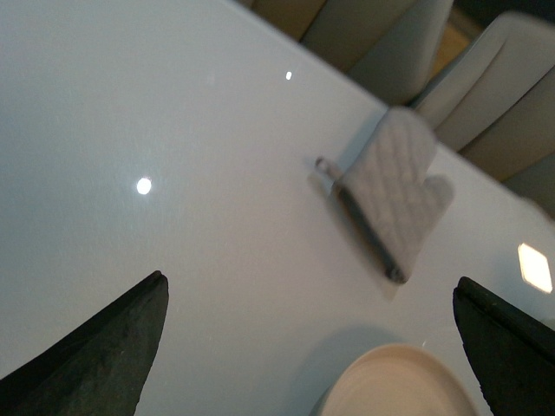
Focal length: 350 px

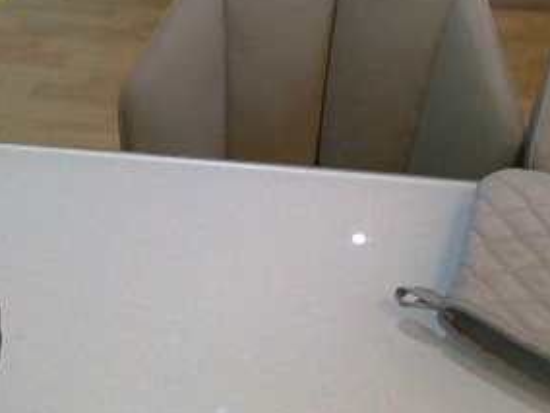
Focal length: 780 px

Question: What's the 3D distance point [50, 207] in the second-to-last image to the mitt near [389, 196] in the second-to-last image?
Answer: approx. 0.355m

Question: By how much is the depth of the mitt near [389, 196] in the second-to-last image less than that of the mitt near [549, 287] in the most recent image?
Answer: 0.177m

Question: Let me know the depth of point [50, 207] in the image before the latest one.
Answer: approx. 0.284m

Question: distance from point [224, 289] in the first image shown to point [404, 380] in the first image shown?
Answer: approx. 0.208m

